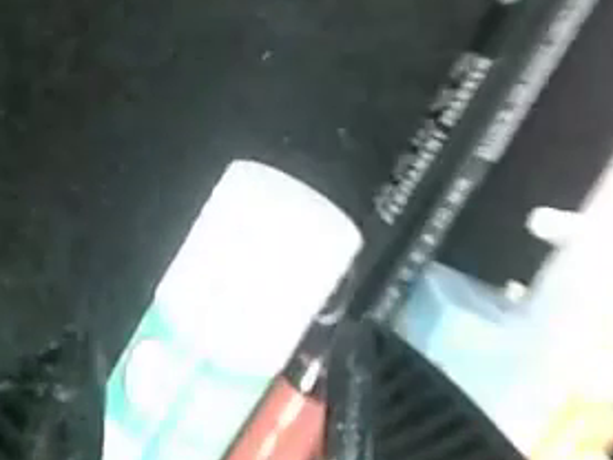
The range from the camera to the white tube at pixel (191, 401) is 13.2 cm.
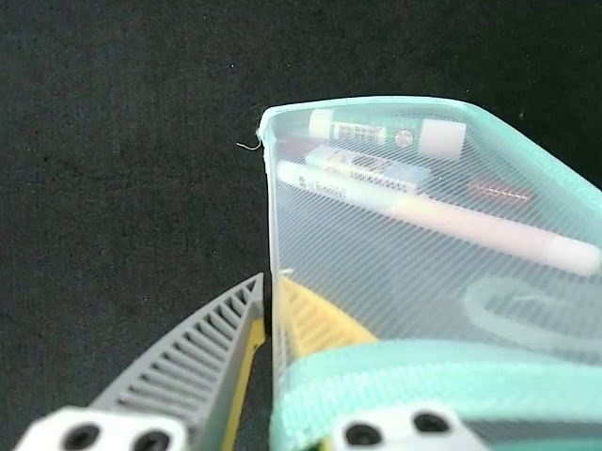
The range from the camera to point (417, 77) is 25.0 cm.
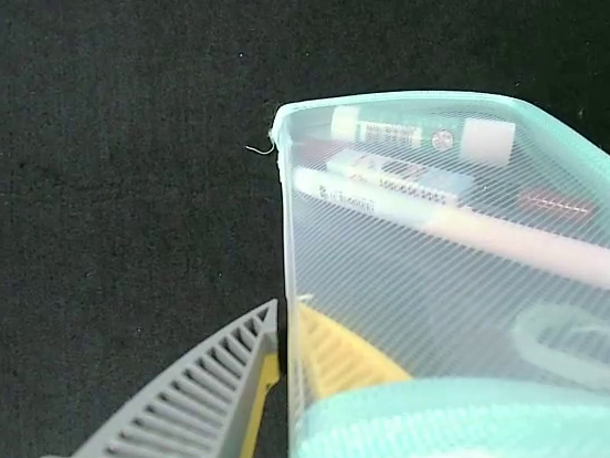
The range from the camera to point (148, 443) is 9.2 cm.
